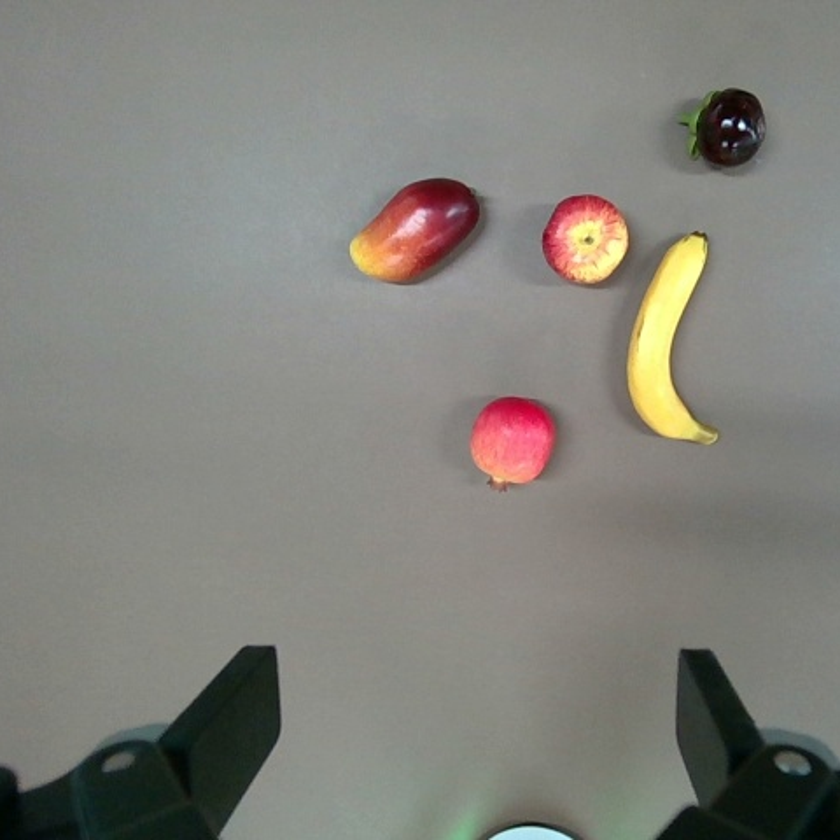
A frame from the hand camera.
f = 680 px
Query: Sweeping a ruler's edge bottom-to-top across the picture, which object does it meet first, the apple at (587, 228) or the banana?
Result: the banana
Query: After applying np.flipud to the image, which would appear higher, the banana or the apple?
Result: the banana
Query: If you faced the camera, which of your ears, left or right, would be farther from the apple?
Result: right
